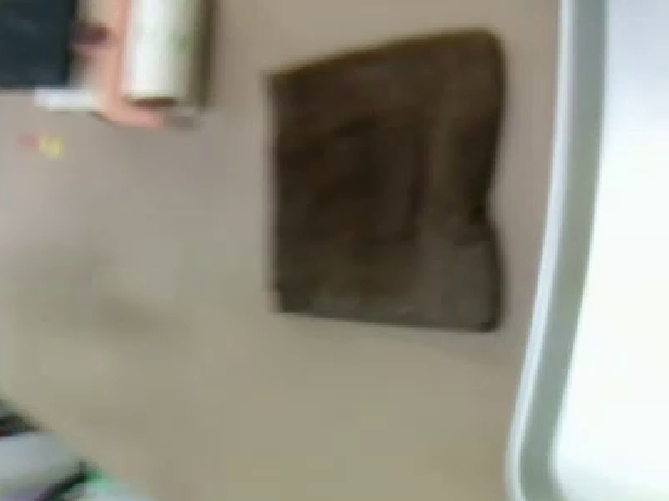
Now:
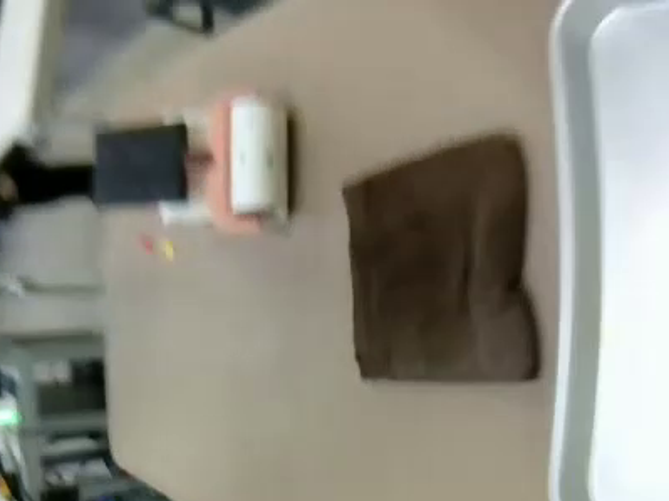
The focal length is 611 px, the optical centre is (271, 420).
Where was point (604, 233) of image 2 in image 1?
[599, 165]
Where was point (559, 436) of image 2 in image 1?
[527, 405]
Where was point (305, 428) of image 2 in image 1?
[202, 364]
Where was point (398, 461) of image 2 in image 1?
[313, 412]
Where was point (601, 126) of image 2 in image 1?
[605, 41]
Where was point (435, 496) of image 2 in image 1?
[356, 457]
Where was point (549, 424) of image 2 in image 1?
[507, 386]
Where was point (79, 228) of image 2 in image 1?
out of view
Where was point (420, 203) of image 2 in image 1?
[363, 106]
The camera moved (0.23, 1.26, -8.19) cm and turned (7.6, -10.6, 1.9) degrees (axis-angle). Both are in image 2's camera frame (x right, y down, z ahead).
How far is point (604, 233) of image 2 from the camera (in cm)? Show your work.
Match in image 1: (599, 165)
Lens distortion: too large to triangulate
Estimated depth ≈ 30.8 cm
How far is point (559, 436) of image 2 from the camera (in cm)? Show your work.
Match in image 1: (527, 405)
Lens distortion: too large to triangulate
Estimated depth ≈ 32.2 cm
